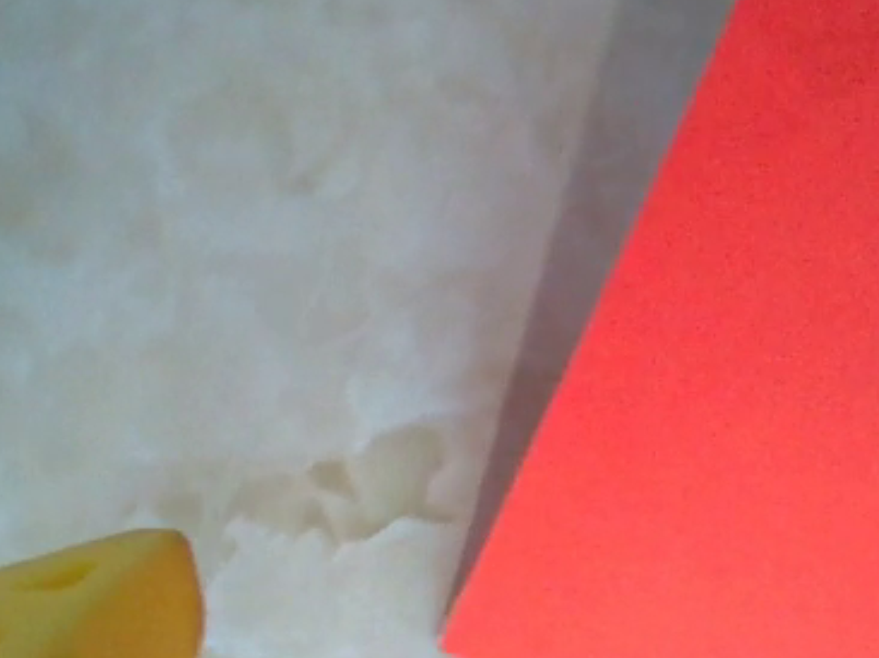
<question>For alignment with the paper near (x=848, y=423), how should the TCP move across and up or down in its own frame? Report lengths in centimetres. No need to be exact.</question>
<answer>The gripper should go 6 cm to the right and 5 cm down.</answer>
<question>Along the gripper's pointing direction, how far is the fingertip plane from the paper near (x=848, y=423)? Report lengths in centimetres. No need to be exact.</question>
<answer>Approximately 10 cm.</answer>
